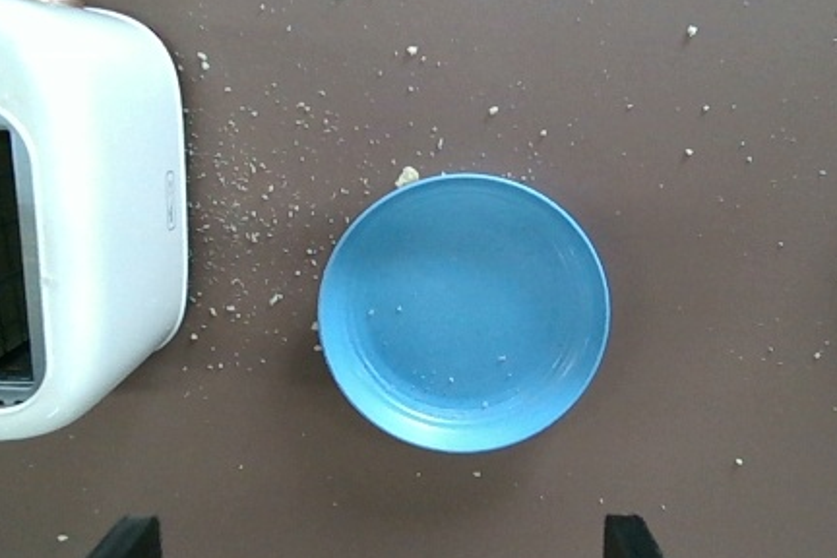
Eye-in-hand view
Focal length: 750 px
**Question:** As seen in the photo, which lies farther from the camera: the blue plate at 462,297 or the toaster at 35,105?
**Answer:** the blue plate

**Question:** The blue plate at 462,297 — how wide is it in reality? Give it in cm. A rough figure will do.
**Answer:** 20 cm

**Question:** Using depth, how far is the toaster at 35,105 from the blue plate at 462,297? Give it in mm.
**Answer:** 291 mm

